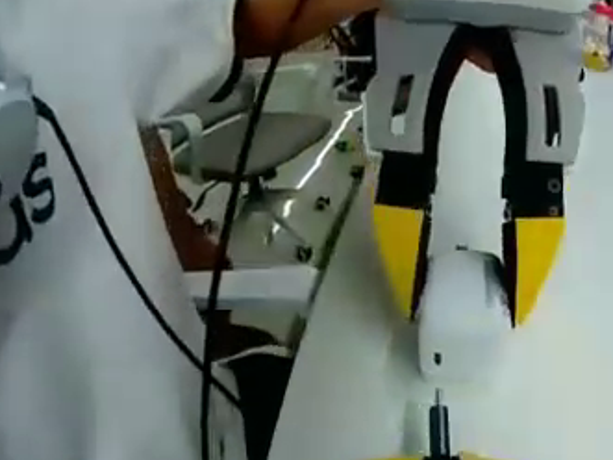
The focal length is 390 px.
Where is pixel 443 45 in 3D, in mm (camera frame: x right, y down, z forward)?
(50, -79, 144)

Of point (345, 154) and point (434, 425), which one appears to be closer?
point (434, 425)

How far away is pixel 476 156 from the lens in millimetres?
322

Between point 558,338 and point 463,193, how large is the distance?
141 mm

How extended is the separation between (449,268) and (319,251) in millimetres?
1233

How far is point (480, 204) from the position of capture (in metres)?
0.256

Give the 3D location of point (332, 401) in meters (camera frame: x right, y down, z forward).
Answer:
(0.008, 0.071, 0.154)

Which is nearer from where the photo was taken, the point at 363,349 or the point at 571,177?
the point at 363,349

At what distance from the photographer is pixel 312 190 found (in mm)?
1774

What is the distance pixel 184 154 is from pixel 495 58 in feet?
3.656

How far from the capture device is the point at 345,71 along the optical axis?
5.616 ft

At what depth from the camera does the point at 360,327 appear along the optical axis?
7.26 inches

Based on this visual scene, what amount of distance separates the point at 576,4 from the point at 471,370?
0.491 ft

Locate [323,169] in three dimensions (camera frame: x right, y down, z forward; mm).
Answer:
(74, -297, 1943)

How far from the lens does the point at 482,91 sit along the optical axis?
19.60 inches

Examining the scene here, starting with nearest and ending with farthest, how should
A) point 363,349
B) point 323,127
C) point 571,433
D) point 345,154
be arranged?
point 571,433 < point 363,349 < point 323,127 < point 345,154

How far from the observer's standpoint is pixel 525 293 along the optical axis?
5.41 inches

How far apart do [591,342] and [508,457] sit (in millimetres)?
79

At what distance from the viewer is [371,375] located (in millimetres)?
161

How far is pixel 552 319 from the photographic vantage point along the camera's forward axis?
16.4 cm

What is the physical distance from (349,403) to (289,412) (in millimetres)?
26

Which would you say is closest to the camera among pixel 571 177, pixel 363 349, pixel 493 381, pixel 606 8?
pixel 493 381

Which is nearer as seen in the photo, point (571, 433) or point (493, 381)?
point (571, 433)
